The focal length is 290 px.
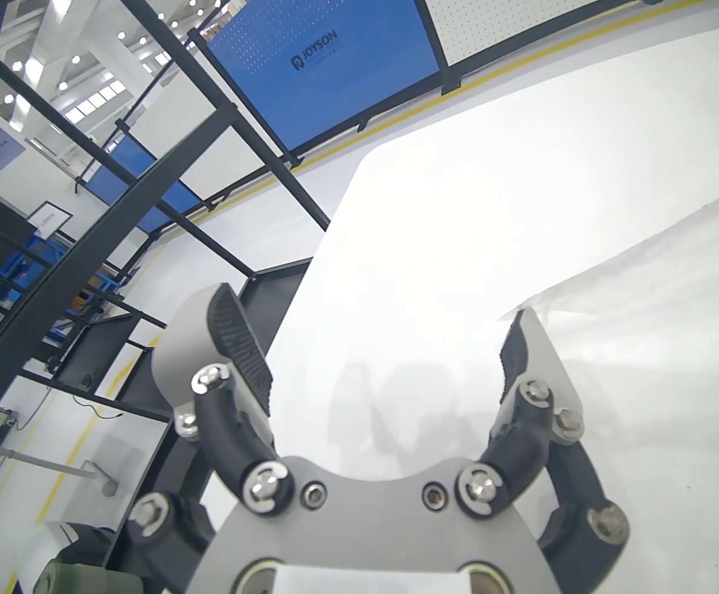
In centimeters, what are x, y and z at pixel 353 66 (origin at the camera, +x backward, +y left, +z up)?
(-187.6, 4.5, 155.7)

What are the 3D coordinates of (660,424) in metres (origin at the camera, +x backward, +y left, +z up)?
(-0.102, -0.121, -0.052)

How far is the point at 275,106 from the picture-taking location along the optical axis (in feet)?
7.131

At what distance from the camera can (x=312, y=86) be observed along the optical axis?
2.024m

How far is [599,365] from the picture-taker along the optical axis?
12.6 cm

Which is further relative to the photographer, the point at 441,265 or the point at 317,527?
the point at 441,265

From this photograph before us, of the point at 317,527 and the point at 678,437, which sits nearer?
the point at 317,527

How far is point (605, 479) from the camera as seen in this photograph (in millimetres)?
104

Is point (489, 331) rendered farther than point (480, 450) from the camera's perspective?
Yes

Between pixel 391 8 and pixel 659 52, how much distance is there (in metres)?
2.030

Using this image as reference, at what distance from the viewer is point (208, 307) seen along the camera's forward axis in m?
0.089

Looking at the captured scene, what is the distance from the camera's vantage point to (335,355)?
22.4 centimetres

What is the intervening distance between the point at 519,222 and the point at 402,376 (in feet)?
0.445

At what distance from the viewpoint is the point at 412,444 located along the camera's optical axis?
155 mm

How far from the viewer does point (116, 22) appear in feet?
10.940

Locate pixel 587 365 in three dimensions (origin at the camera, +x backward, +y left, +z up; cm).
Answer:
(-12.9, -10.8, -3.3)

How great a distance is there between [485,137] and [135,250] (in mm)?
3995

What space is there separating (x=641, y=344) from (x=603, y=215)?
0.286ft

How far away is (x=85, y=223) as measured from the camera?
2689 millimetres

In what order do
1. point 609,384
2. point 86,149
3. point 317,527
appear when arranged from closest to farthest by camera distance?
point 317,527
point 609,384
point 86,149

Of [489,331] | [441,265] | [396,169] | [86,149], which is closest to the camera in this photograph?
[489,331]

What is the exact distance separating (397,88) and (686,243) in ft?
7.607

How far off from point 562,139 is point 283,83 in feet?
7.914
